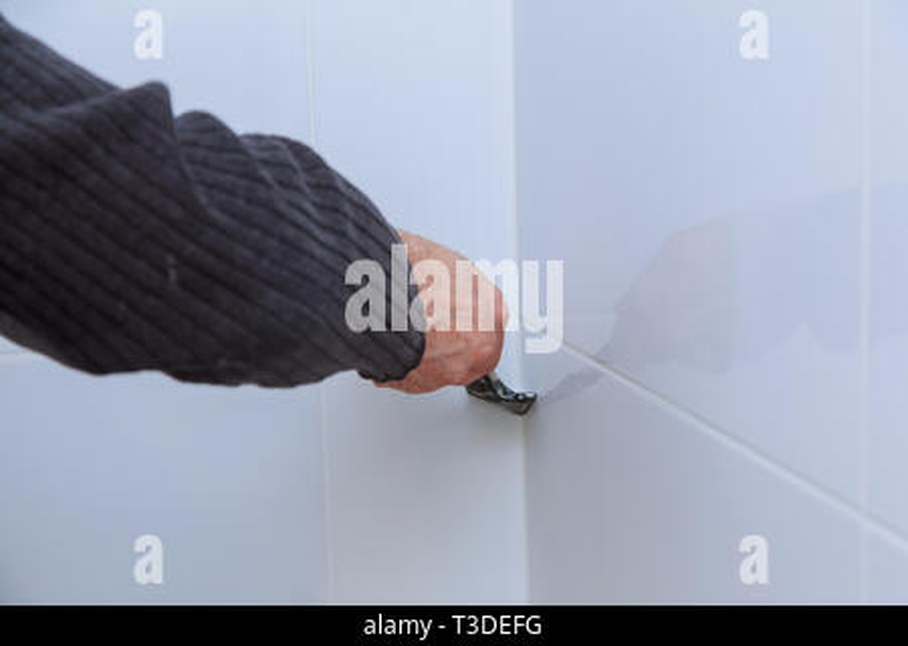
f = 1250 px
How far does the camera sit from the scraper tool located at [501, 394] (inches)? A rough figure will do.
About 37 in
